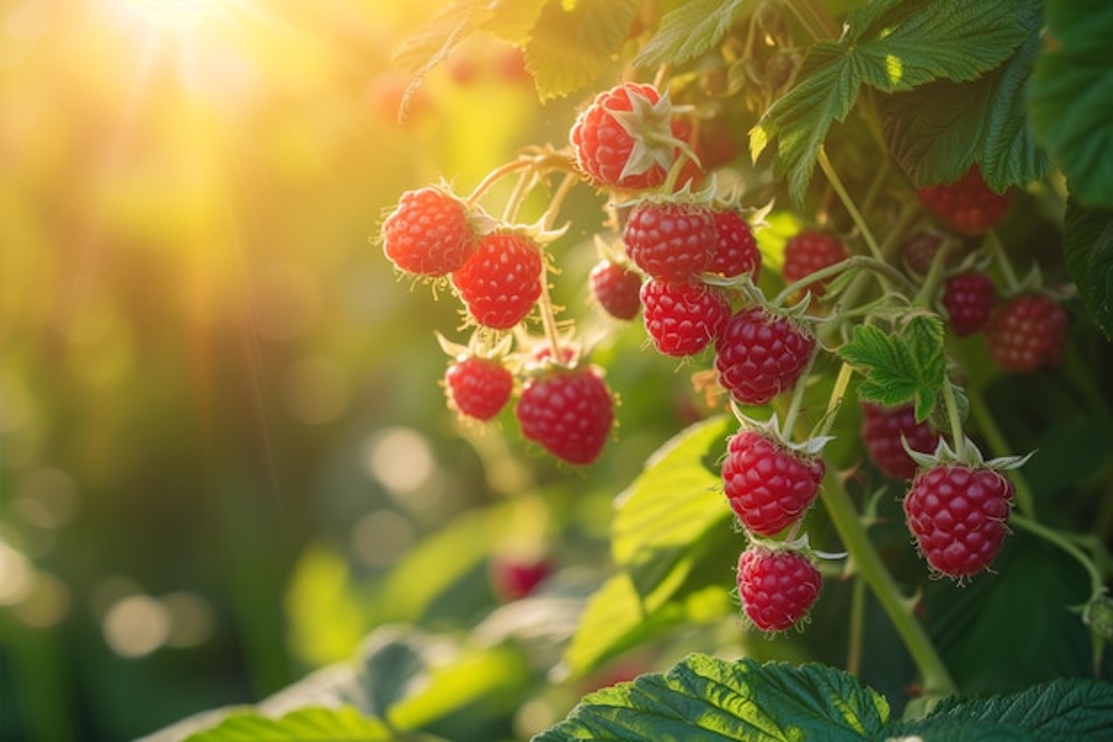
**Question:** How wide is the ripe red raspberry located at 959,516 from the gripper's point of view? Tell me briefly.
**Answer:** Close to 0.7 inches.

**Question:** Guess how far the ripe red raspberry located at 959,516 is from the lens. Tell me briefly.
**Answer:** 15.1 inches, roughly.

